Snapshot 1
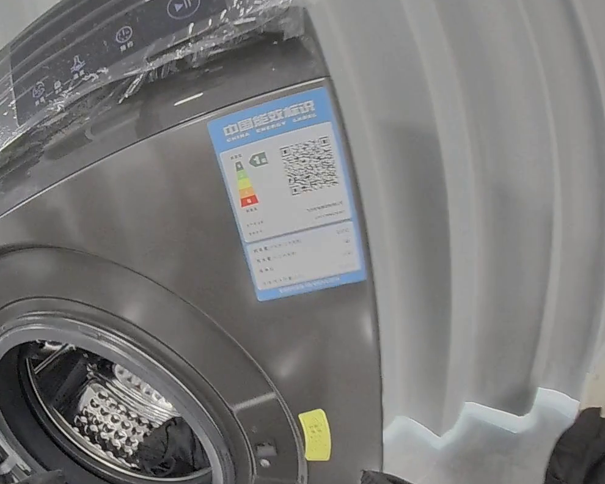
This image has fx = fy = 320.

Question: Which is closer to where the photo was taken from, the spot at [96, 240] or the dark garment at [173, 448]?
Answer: The spot at [96, 240].

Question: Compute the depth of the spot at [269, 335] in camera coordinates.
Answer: 19.9 centimetres.

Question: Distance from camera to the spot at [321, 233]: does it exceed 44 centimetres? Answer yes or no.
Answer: No.

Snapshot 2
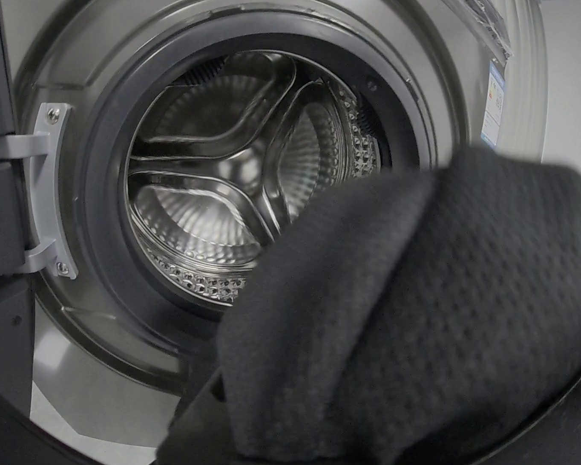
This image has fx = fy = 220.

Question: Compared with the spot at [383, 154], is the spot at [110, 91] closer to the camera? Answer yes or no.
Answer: Yes.

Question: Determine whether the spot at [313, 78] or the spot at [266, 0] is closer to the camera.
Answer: The spot at [266, 0].

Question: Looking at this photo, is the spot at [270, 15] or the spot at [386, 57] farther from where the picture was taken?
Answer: The spot at [386, 57].

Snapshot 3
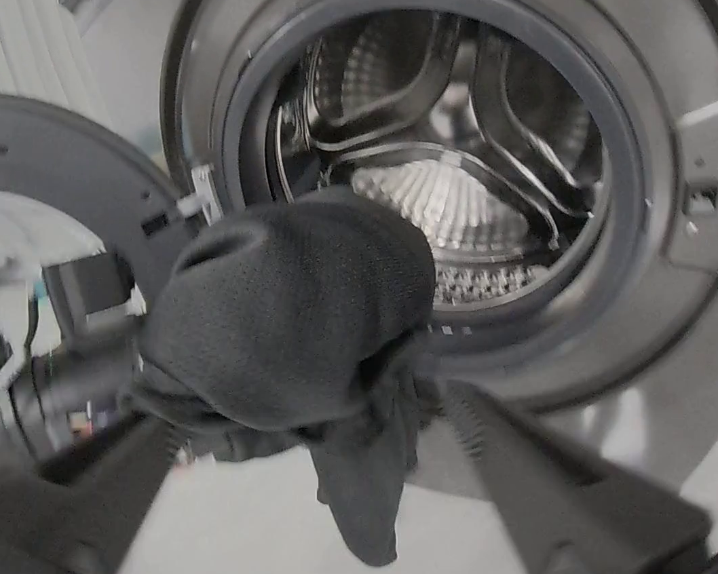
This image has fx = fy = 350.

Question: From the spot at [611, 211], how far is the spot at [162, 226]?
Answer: 34.3 centimetres.

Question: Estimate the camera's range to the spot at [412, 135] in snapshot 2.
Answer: 18.1 centimetres.

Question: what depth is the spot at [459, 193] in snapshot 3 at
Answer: 52.2 centimetres.

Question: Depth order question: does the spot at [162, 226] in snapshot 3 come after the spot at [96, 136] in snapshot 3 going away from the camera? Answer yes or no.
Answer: Yes.

